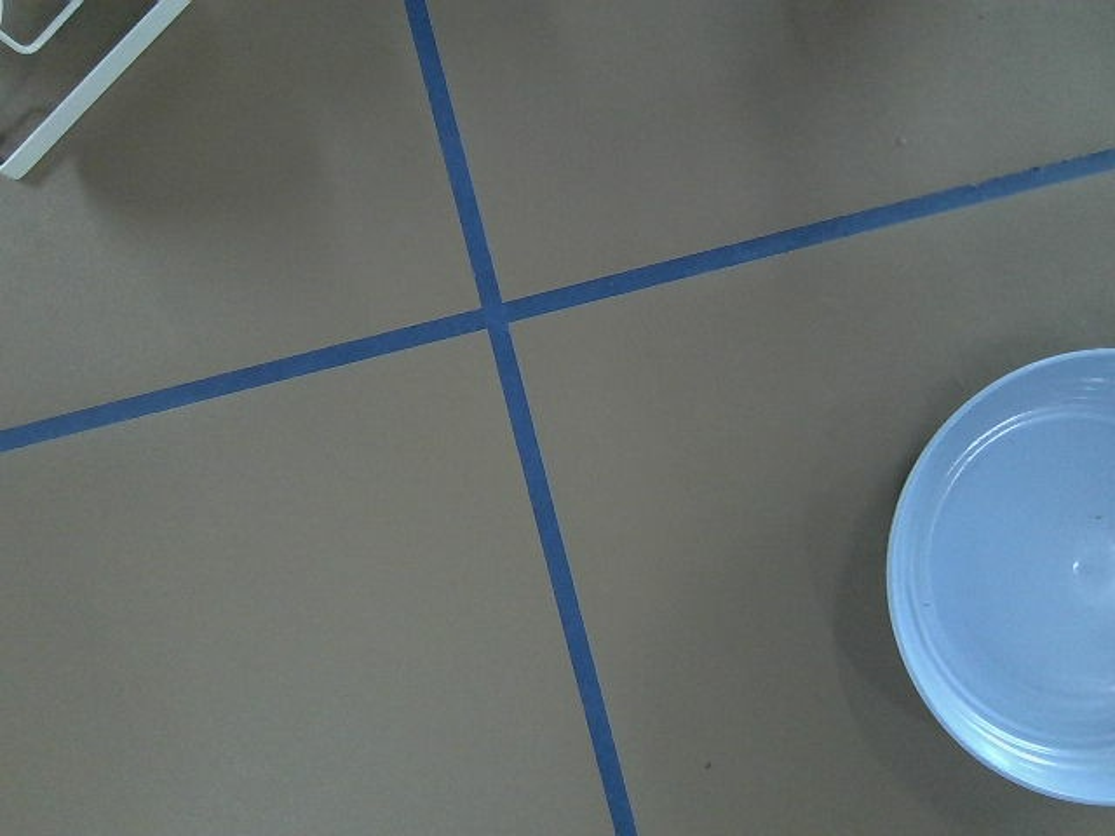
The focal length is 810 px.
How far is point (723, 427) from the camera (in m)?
0.377
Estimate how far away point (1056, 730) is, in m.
0.373
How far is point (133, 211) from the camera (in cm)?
38.2
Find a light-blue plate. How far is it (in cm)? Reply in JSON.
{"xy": [1028, 575], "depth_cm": 37.6}
